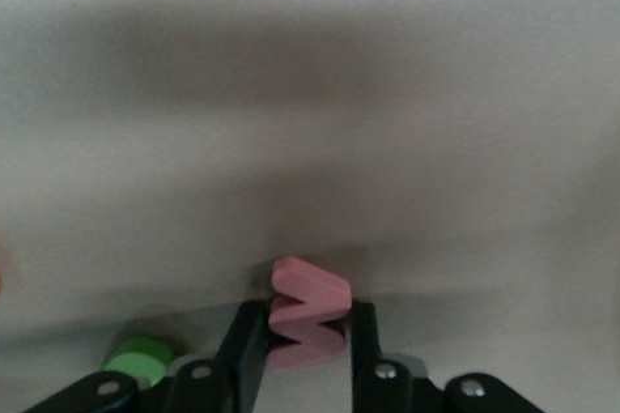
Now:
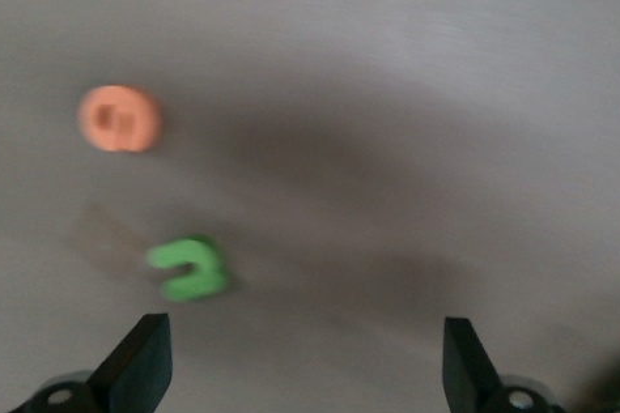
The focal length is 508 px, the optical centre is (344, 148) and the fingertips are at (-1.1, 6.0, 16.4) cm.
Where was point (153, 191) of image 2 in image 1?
[42, 329]
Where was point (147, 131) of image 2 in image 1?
out of view
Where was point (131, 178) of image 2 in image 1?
[6, 332]
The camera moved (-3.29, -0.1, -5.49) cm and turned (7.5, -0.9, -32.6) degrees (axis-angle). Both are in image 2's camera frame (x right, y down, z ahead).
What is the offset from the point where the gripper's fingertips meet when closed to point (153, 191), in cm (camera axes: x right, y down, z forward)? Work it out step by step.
Same point in image 1: (42, 329)
Lens distortion: small
Without the rotation = (42, 329) rotated by (-7.5, 0.9, 32.6) degrees = (-26, 203)
Parallax in x = -26 - 153 = -179 px
Pixels from centre = -26 - 344 = -370 px
Depth = (focal length × move right - pixels from centre × move ahead) / parallax = (508 × (-3.29) - (-370) × (-5.49)) / (-179) = (-1671.32 - 2031.3) / (-179) = -3702.62 / (-179) = 20.7 cm
Right of the camera = (x - centre x) × depth / focal length = (153 - 344) × 20.7 / 508 = -7.8 cm
Down from the camera = (y - centre y) × depth / focal length = (191 - 148) × 20.7 / 508 = 1.8 cm
Offset = (right, down, depth) - fingertips = (-7.8, 1.8, 20.7) - (-1.1, 6.0, 16.4) = (-6.7, -4.2, 4.3) cm
Between the fingers? no
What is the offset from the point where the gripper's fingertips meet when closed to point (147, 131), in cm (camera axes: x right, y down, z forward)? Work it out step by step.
Same point in image 1: out of view, so can't triangulate
Estimated depth ≈ 19.2 cm
Right of the camera = (x - centre x) × depth / focal length = (147 - 344) × 19.2 / 508 = -7.4 cm
Down from the camera = (y - centre y) × depth / focal length = (131 - 148) × 19.2 / 508 = -0.6 cm
Offset = (right, down, depth) - fingertips = (-7.4, -0.6, 19.2) - (-1.1, 6.0, 16.4) = (-6.3, -6.6, 2.8) cm
Between the fingers? no
